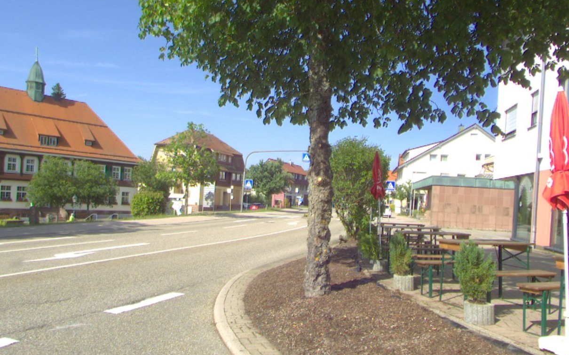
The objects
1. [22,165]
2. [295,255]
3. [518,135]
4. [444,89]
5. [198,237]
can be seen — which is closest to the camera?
[444,89]

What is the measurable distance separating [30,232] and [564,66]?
16972mm

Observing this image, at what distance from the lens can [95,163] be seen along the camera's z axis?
64603 millimetres

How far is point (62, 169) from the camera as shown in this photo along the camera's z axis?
51639mm

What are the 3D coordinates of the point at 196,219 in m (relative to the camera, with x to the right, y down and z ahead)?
(-5.72, 2.64, 29.59)

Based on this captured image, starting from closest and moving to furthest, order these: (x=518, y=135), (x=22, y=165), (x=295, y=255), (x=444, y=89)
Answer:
(x=444, y=89) → (x=295, y=255) → (x=518, y=135) → (x=22, y=165)

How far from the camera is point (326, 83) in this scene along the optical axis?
22.0 ft

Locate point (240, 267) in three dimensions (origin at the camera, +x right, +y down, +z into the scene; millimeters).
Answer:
(-1019, 2019, 10587)

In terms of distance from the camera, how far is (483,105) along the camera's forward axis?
26.3 feet

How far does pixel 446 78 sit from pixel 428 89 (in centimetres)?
93

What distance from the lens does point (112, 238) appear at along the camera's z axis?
623 inches

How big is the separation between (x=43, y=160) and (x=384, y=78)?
62.8 m

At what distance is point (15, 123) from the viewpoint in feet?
193

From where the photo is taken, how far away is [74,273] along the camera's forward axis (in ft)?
28.8

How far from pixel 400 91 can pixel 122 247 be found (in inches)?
366

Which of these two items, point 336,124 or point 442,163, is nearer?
point 336,124

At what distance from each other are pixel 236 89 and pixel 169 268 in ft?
13.6

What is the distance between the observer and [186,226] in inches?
937

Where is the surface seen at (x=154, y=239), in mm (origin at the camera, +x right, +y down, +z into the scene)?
(-4636, 2119, 16122)

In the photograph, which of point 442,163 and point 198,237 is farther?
point 442,163

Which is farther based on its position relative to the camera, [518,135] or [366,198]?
[518,135]

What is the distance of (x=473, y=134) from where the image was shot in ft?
218

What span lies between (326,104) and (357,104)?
145cm
